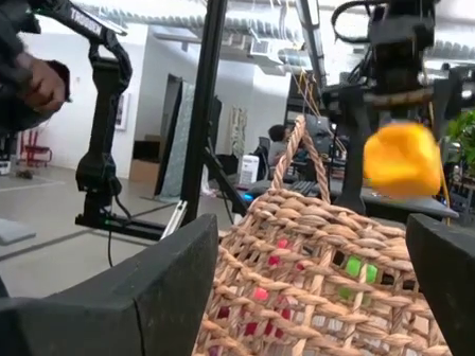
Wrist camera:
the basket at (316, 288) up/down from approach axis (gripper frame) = Down 3 in.
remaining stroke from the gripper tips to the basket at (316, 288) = 3 in.
